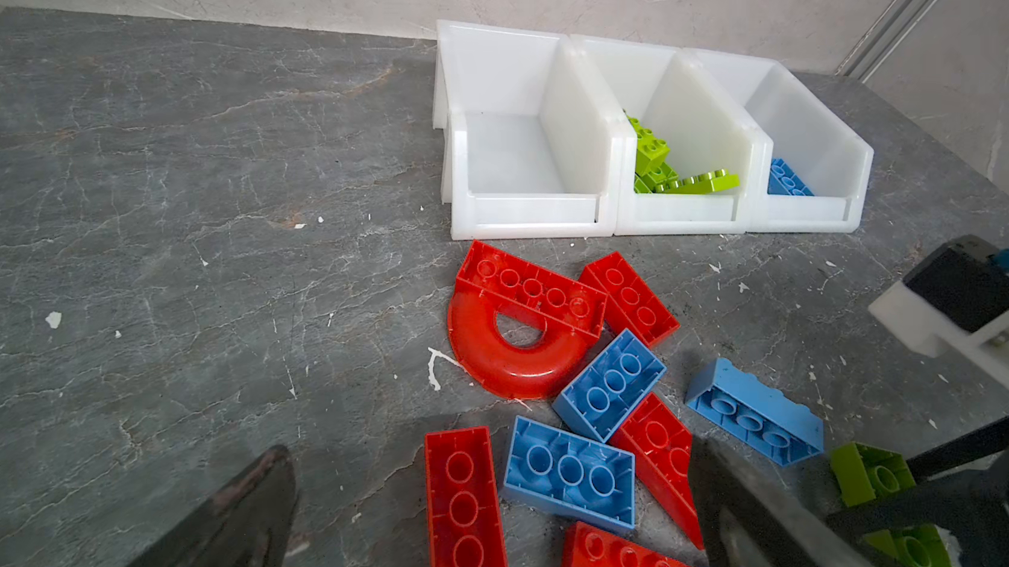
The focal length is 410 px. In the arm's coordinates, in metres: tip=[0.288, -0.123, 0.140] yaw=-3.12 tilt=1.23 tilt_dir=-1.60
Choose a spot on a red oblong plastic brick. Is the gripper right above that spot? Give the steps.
Red oblong plastic brick: at (463, 519)
Where the gripper would land: (451, 558)
Offset right in the image ≈ 0.004 m
Offset up in the image ≈ 0.013 m
Image right, in the arm's axes = (cos(yaw), sin(yaw)) = (cos(-3.12), sin(-3.12)) = (-1.000, -0.022)
Image up, in the arm's axes = (-sin(yaw), cos(yaw)) = (0.022, -1.000)
Move = offset right × image right + offset up × image up = 0.004 × (-1.000, -0.022) + 0.013 × (0.022, -1.000) = (-0.004, -0.013) m
Goal = tip + move = (0.288, -0.123) + (-0.004, -0.013) = (0.284, -0.136) m
Length of the move = √((-0.004)² + (-0.013)²) = 0.014 m
Lined up (within 0.02 m)? 0.014 < 0.02, so yes
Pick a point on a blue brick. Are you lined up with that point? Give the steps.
Blue brick: at (572, 476)
Where the gripper would land: (451, 558)
Offset right in the image ≈ 0.058 m
Offset up in the image ≈ 0.032 m
Image right, in the arm's axes = (cos(yaw), sin(yaw)) = (cos(-3.12), sin(-3.12)) = (-1.000, -0.022)
Image up, in the arm's axes = (-sin(yaw), cos(yaw)) = (0.022, -1.000)
Move = offset right × image right + offset up × image up = 0.058 × (-1.000, -0.022) + 0.032 × (0.022, -1.000) = (-0.057, -0.033) m
Goal = tip + move = (0.288, -0.123) + (-0.057, -0.033) = (0.231, -0.156) m
Length of the move = √((-0.057)² + (-0.033)²) = 0.066 m
Lined up (within 0.02 m)? 0.066 ≥ 0.02, so no
